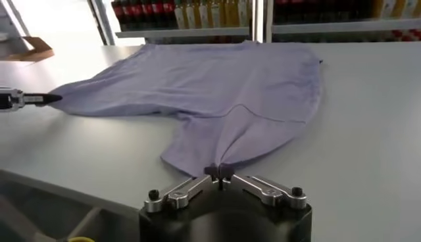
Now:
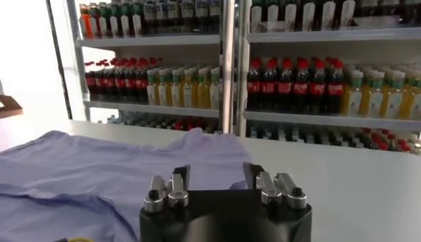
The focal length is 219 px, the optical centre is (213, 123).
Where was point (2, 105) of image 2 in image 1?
[33, 47]
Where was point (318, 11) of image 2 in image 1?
out of view
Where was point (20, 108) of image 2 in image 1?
[50, 49]
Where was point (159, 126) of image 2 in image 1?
hidden
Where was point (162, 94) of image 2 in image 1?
[190, 16]
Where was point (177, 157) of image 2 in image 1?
[232, 61]
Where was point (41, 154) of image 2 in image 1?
[125, 70]
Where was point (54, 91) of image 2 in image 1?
[76, 27]
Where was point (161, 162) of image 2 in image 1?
[221, 66]
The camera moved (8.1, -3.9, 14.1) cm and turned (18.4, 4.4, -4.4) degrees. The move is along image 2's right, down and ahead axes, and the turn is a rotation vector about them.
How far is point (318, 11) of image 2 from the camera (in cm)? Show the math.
In image 1: out of view, so can't triangulate
Depth by eye ≈ 91.9 cm
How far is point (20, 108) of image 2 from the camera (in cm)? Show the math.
In image 1: (50, 49)
Lens distortion: small
Corrected for the turn = (50, 49) rotated by (-18.4, -4.4, 4.4) degrees = (38, 107)
Parallax in x = 38 - 20 = 18 px
Pixels from centre = 38 - 213 = -175 px
Depth = (focal length × move right - pixels from centre × move ahead) / parallax = (219 × 8.1 - (-175) × 14.1) / 18 = (1773.9 - (-2467.5)) / 18 = 4241.4 / 18 = 235.6 cm
